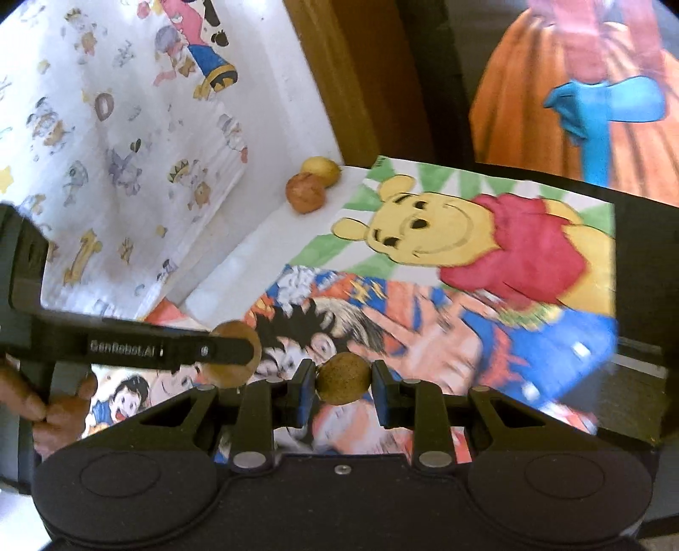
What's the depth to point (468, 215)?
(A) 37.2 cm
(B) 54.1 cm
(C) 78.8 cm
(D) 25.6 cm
(A) 37.2 cm

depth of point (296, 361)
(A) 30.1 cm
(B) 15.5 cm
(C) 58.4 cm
(A) 30.1 cm

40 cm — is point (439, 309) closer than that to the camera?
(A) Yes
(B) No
(A) Yes

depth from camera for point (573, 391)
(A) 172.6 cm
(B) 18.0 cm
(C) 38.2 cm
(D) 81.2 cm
(B) 18.0 cm

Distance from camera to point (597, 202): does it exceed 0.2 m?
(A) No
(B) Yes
(B) Yes

